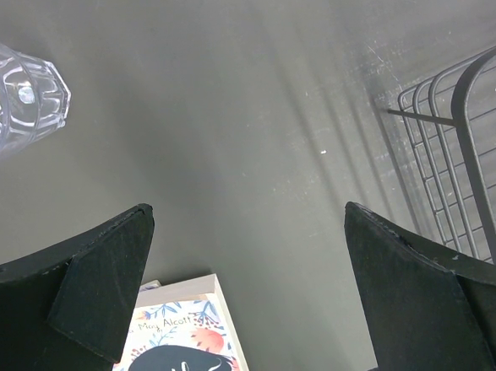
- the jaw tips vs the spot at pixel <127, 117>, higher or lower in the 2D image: Lower.
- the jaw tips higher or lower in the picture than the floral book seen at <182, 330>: Higher.
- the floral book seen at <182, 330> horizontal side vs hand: Left.
